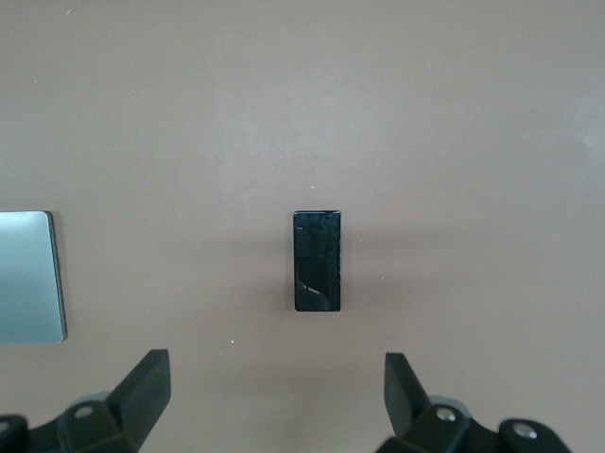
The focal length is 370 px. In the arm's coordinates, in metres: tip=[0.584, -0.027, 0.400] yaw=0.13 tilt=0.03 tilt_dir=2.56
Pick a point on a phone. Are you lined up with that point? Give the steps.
Phone: at (316, 226)
Where the gripper would land: (300, 241)
Offset right in the image ≈ 0.024 m
Offset up in the image ≈ 0.022 m
Image right, in the arm's axes = (cos(yaw), sin(yaw)) = (cos(0.13), sin(0.13)) = (0.992, 0.130)
Image up, in the arm's axes = (-sin(yaw), cos(yaw)) = (-0.130, 0.992)
Move = offset right * image right + offset up * image up = 0.024 * (0.992, 0.130) + 0.022 * (-0.130, 0.992) = (0.021, 0.025) m
New position = tip + move = (0.584, -0.027) + (0.021, 0.025) = (0.605, -0.002) m
Length of the move = sqrt(0.021^2 + 0.025^2) = 0.033 m
Lined up (within 0.02 m)? 0.033 >= 0.02, so no
